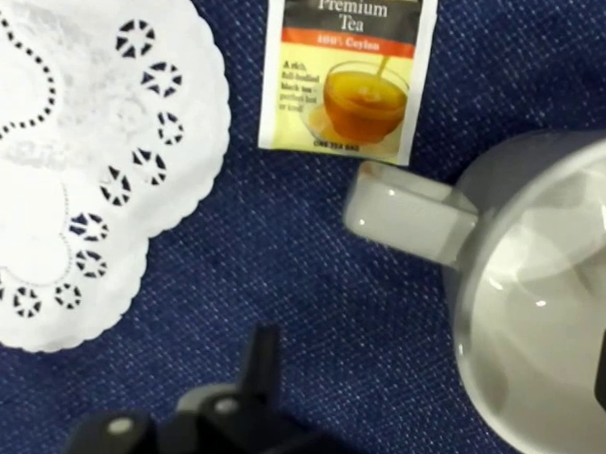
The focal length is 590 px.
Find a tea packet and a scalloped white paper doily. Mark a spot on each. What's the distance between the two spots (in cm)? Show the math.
Tea packet: at (348, 36), depth ≈ 20.8 cm
Scalloped white paper doily: at (18, 117), depth ≈ 21.6 cm
Difference in the image plane ≈ 12.3 cm
Depth difference = 21.6 - 20.8 = 0.8 cm
Total distance = √(difference in the image plane² + depth difference²) = √(12.3² + 0.8²) = 12.3 cm
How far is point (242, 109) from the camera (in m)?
0.218
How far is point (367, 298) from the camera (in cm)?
24.3
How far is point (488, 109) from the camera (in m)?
0.220
